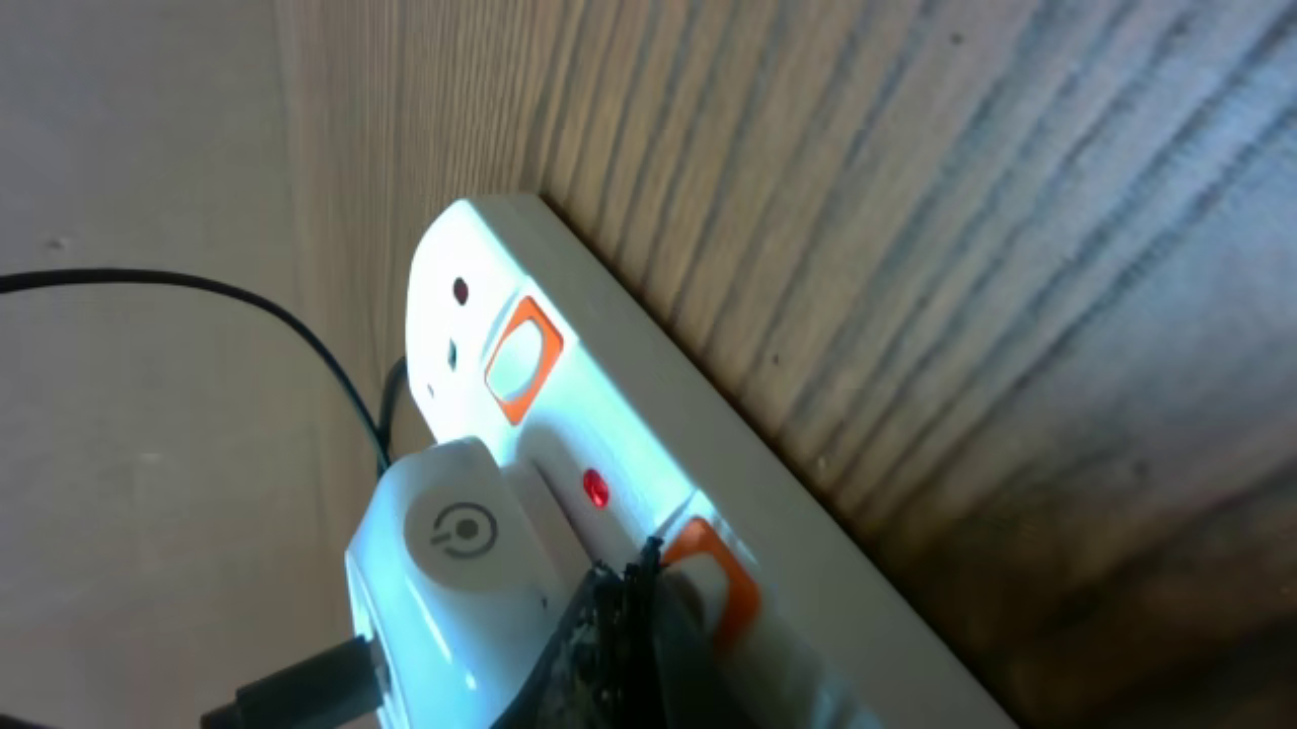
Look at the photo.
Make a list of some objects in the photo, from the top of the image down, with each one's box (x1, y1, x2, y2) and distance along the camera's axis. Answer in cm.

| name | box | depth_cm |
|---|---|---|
| white power strip | [405, 194, 1013, 727] | 12.6 |
| black cable | [0, 267, 391, 472] | 36.9 |
| black cable | [377, 356, 407, 476] | 28.8 |

